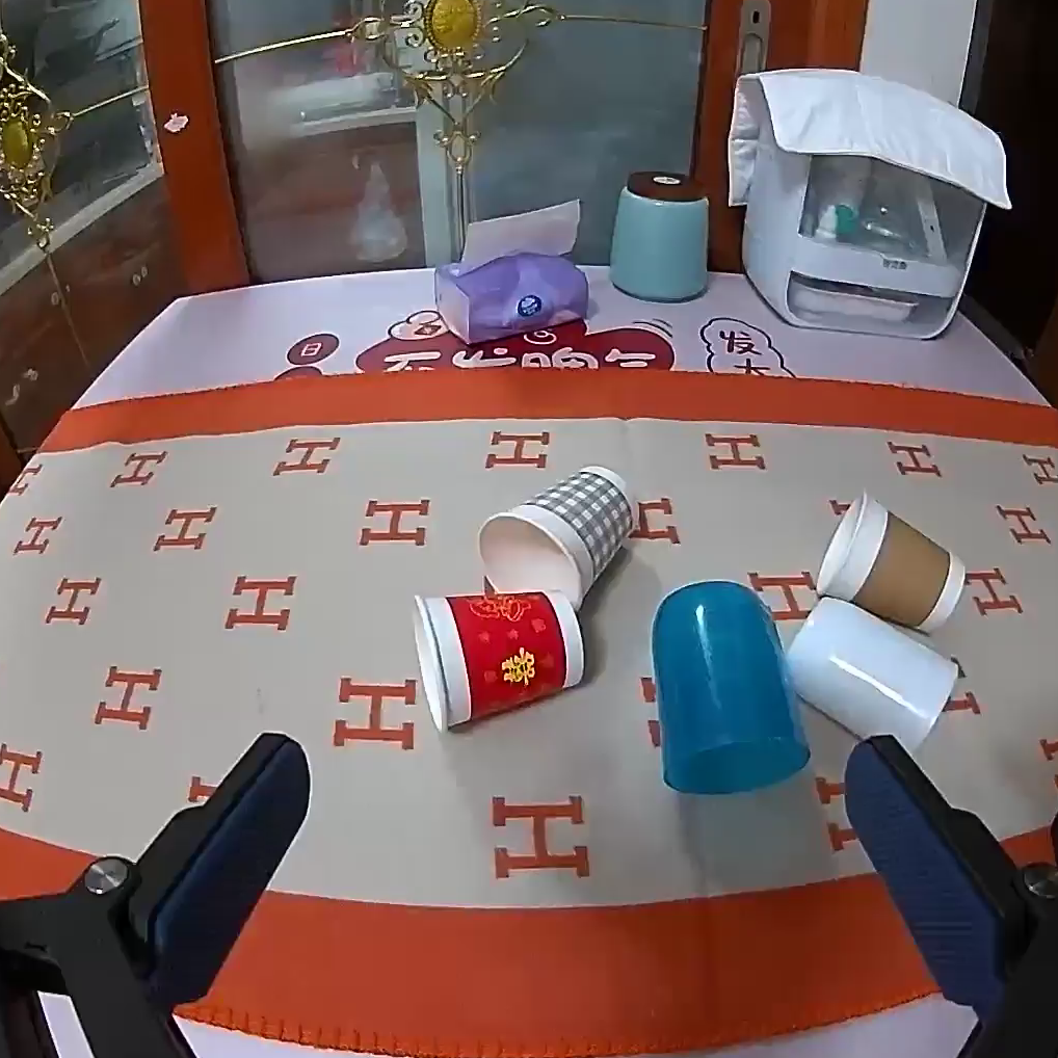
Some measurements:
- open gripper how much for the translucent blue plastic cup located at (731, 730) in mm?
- 67 mm
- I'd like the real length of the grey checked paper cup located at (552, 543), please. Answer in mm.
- 99 mm
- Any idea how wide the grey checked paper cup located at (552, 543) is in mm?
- 61 mm
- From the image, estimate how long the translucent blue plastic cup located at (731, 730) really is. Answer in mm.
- 113 mm
